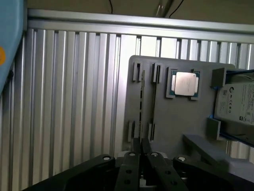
Operator: Tell me the distance from the camera to the square silver processor seen at column 185, row 83. No need to be exact. Reply in plain English.
Robot: About 28 centimetres from the camera.
Operator: How far apart, point to point, are the spot at pixel column 115, row 168 and the square silver processor seen at column 185, row 83? No need to be exact. Reply in plain English.
Robot: Best guess: 23 centimetres.
Operator: Estimate the camera's range to the spot at pixel column 234, row 105. No need to be exact. Reply in plain English.
Robot: Depth: 24 centimetres.
Operator: Find out if the spot at pixel column 178, row 55 is farther than 70 centimetres from the camera
Return a boolean.
Robot: false
Operator: From this vantage point, how far off is the spot at pixel column 45, row 123? No need to be exact. Reply in plain English.
Robot: Close to 30 centimetres.
Operator: I need to know which of the spot at pixel column 115, row 168 and the spot at pixel column 158, row 55 is farther from the camera. Reply in plain English.
Robot: The more distant is the spot at pixel column 158, row 55.
